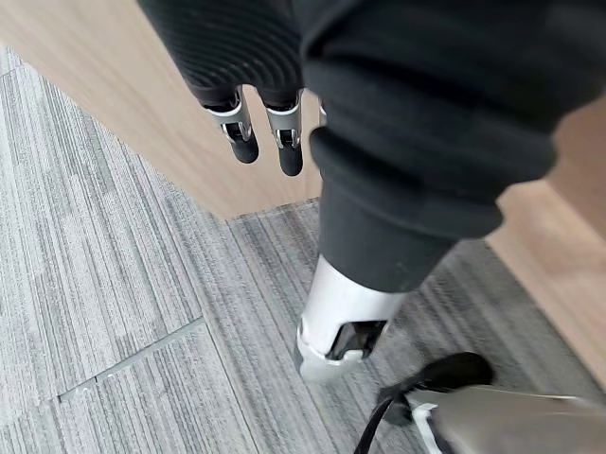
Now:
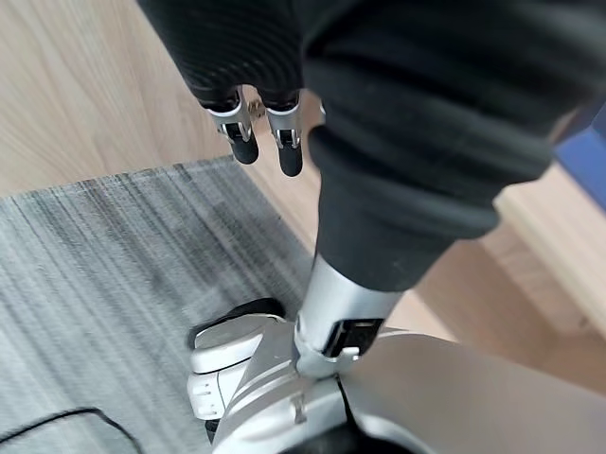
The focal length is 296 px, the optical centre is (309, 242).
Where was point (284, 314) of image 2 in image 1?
[495, 382]
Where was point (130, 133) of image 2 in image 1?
hidden
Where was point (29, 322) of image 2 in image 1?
[232, 337]
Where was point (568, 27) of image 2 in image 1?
on the gripper
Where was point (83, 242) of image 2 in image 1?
[279, 264]
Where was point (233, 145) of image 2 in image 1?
on the gripper
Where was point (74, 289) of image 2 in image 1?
[269, 311]
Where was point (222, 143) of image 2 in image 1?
hidden
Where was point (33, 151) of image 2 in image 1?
[253, 179]
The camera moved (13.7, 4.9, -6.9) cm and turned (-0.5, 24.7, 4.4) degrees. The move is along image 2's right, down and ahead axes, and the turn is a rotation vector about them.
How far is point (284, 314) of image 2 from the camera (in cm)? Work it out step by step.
Same point in image 1: (495, 382)
Lens distortion: small
Without the rotation = (495, 382) rotated by (0.5, -24.7, -4.4) degrees = (355, 350)
Shift in x = 355 - 284 = 71 px
Pixels from centre = 355 - 309 = 46 px
Depth = (focal length * move right - pixels from centre * move ahead) / shift = (296 * 13.7 - 46 * (-6.9)) / 71 = (4055.2 - (-317.4)) / 71 = 4372.6 / 71 = 61.6 cm
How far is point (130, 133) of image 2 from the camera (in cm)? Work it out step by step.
Same point in image 1: hidden, so can't triangulate
Depth: about 48.5 cm
